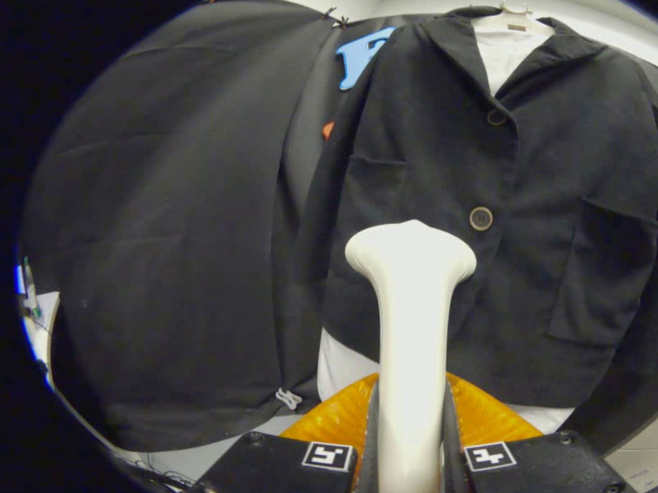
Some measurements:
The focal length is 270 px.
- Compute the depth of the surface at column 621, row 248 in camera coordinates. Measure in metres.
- 0.129m
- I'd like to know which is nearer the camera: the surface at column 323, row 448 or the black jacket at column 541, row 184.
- The surface at column 323, row 448
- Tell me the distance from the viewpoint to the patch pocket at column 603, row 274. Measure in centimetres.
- 14.1cm
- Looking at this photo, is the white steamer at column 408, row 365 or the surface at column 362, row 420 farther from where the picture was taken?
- The white steamer at column 408, row 365
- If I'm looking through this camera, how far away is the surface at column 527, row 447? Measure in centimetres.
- 3.9cm
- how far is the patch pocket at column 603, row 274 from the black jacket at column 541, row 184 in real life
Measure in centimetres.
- 11.7cm
